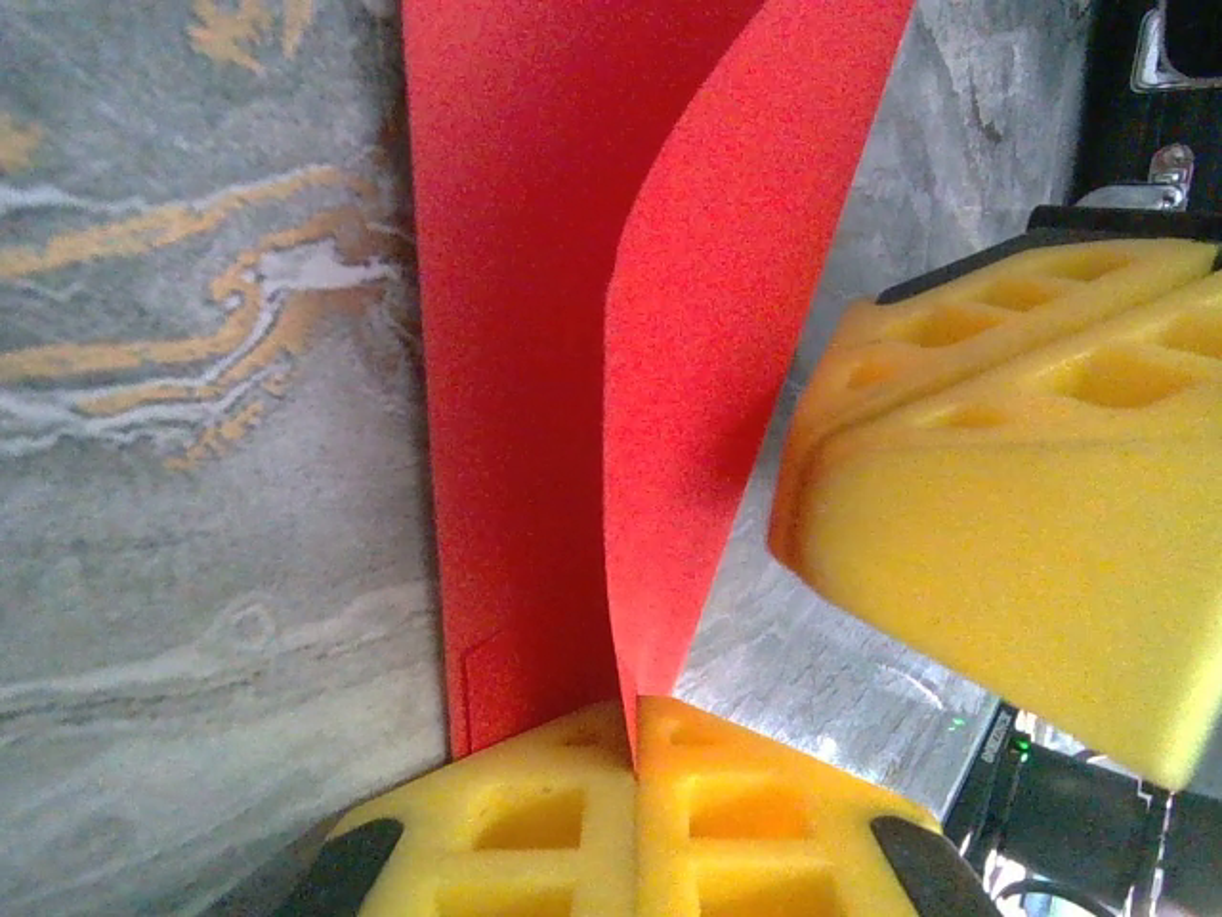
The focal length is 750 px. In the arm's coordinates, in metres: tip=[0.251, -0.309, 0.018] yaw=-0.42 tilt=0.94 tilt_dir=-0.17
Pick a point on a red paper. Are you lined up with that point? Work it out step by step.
Red paper: at (545, 104)
Where the gripper would land if it went straight down: (593, 724)
Offset right in the picture ≈ -0.018 m
Offset up in the picture ≈ 0.070 m
Picture right, in the arm's axes = (cos(yaw), sin(yaw)) = (cos(-0.42), sin(-0.42)) = (0.913, -0.408)
Picture up, in the arm's axes = (-sin(yaw), cos(yaw)) = (0.408, 0.913)
Move = offset right * picture right + offset up * picture up = -0.018 * (0.913, -0.408) + 0.070 * (0.408, 0.913) = (0.012, 0.071) m
Target = tip + move = (0.251, -0.309) + (0.012, 0.071) = (0.263, -0.238) m
Distance to move = sqrt(0.012^2 + 0.071^2) = 0.072 m
Lined up (within 0.02 m)? 0.072 >= 0.02, so no
